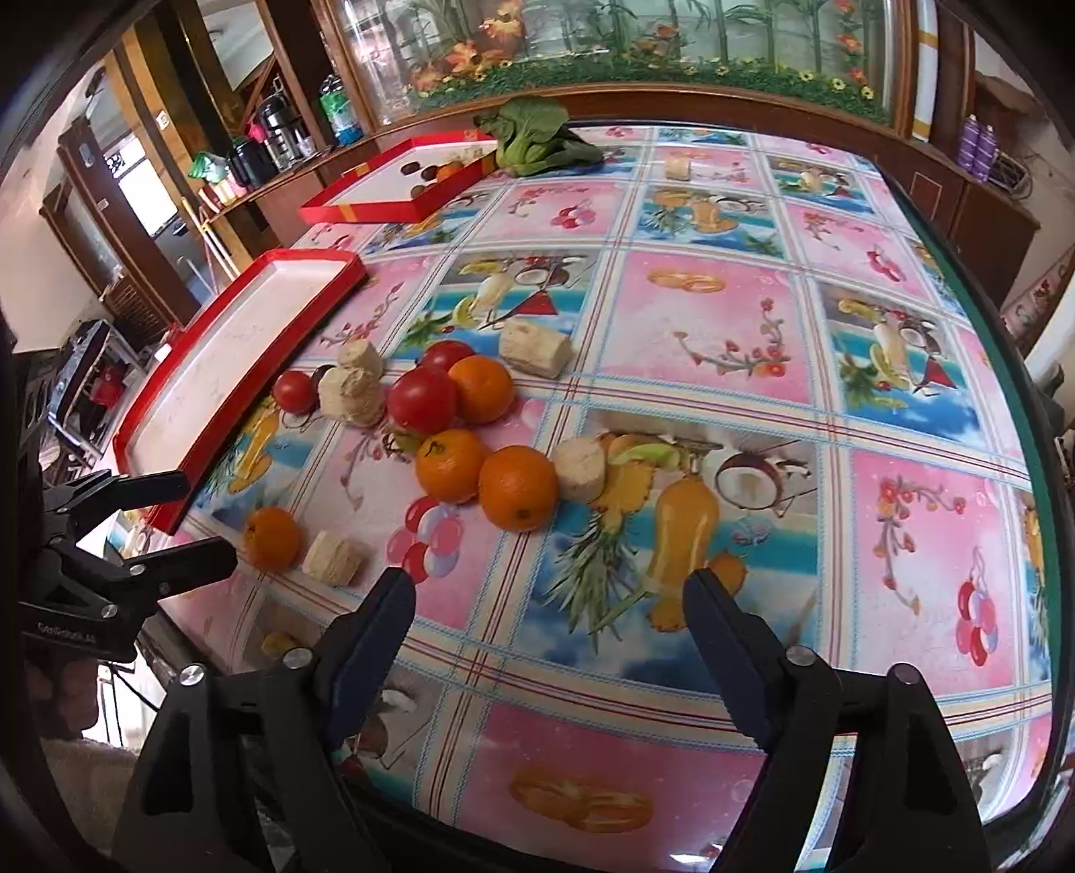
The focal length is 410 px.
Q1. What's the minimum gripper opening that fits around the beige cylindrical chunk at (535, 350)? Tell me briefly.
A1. Approximately 2.6 cm.

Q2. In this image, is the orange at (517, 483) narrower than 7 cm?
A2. yes

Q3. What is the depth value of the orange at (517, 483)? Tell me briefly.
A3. I'd estimate 16.4 cm.

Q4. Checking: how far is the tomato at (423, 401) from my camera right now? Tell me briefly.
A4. The camera is 17.7 cm from the tomato at (423, 401).

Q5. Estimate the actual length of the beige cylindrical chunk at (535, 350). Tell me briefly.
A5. 3.9 cm end to end.

